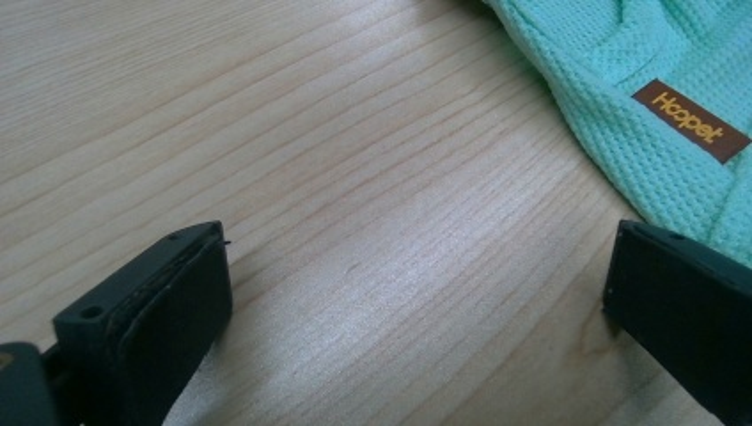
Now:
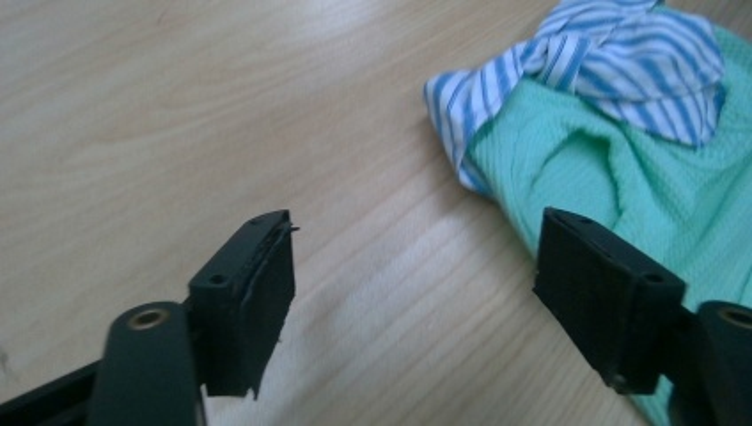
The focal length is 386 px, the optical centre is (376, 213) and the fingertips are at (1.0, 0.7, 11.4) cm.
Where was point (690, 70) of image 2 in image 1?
out of view
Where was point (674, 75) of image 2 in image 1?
out of view
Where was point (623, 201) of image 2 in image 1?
[626, 11]
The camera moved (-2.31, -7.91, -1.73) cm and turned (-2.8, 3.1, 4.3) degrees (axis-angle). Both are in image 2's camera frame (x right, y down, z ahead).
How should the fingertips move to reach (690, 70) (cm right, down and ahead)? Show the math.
In image 1: out of view, so can't triangulate
Depth by eye ≈ 15.7 cm
Right of the camera ≈ 12.9 cm
Down from the camera ≈ -5.9 cm
Offset = (right, down, depth) - fingertips = (12.9, -5.9, 15.7) - (1.0, 0.7, 11.4) = (11.9, -6.6, 4.3) cm
Between the fingers? no
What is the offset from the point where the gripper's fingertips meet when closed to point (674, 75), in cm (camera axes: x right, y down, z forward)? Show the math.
In image 1: out of view, so can't triangulate
Depth by eye ≈ 15.5 cm
Right of the camera = (x - centre x) * depth / focal length = (674 - 376) * 15.5 / 386 = 12.0 cm
Down from the camera = (y - centre y) * depth / focal length = (75 - 213) * 15.5 / 386 = -5.5 cm
Offset = (right, down, depth) - fingertips = (12.0, -5.5, 15.5) - (1.0, 0.7, 11.4) = (11.0, -6.2, 4.1) cm
Between the fingers? no
